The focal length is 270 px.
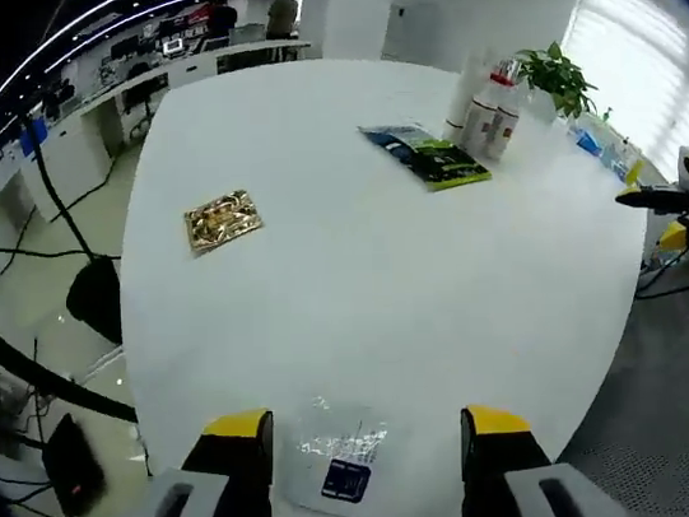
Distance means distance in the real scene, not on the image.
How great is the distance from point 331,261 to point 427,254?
2.95 inches

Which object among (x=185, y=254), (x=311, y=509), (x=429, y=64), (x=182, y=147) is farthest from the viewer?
(x=429, y=64)

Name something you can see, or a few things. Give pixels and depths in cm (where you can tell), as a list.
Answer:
- pale floor [19, 285]
- potted plant [552, 75]
- big round white worktop [364, 247]: 20.4 cm
- white pillar [352, 5]

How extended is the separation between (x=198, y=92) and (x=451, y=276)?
0.763m

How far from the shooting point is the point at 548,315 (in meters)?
0.174

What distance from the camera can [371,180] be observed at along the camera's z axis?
0.266 meters

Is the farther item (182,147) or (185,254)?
(182,147)

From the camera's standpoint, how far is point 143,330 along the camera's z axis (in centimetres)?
14.7

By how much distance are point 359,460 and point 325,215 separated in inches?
7.17

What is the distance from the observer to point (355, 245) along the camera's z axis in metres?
0.206

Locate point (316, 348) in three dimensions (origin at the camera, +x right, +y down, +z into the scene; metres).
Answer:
(-0.017, 0.052, 0.151)

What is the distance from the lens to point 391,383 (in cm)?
13.9

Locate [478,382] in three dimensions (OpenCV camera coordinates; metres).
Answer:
(0.083, 0.076, 0.139)

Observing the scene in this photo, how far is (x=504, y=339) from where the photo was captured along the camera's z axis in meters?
0.159

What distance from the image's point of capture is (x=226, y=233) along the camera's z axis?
0.206 m

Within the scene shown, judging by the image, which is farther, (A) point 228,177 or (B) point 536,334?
(A) point 228,177

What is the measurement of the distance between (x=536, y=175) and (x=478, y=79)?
0.190 metres

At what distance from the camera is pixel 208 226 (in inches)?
8.31
